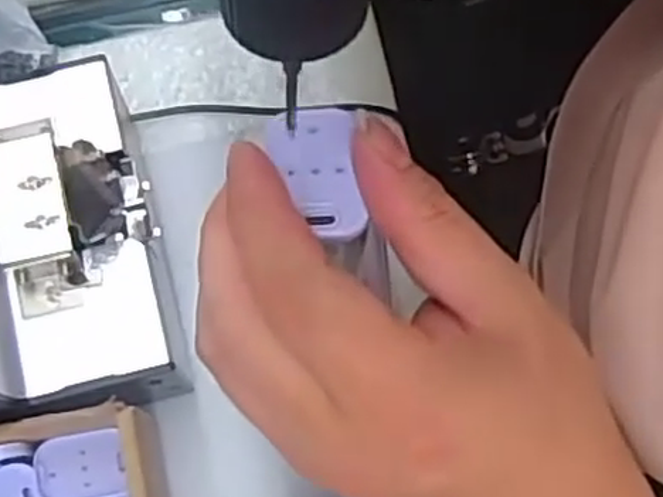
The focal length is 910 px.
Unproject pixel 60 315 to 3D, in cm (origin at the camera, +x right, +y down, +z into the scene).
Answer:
(-9.7, 2.4, 32.0)

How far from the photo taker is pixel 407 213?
24.6 centimetres

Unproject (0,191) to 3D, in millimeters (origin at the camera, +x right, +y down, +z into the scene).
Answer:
(-114, -19, 305)

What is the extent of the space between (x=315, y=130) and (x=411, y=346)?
0.071m

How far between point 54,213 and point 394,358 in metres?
0.143

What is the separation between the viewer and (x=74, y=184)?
33.5cm

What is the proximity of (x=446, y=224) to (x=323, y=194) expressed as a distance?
0.113ft

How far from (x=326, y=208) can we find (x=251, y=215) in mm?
29

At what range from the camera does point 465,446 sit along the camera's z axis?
0.740ft

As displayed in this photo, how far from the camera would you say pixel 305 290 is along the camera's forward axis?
0.731 feet

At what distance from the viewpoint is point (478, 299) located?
9.64 inches

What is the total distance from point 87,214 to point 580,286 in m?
0.222

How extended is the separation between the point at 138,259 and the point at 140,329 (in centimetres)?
2.5

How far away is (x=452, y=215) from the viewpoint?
0.817 feet

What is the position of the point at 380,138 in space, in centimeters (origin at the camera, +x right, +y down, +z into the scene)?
(1.3, -3.0, 24.8)

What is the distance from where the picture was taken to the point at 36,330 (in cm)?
31.8

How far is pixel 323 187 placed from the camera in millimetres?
255

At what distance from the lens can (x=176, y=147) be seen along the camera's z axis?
41.7 cm
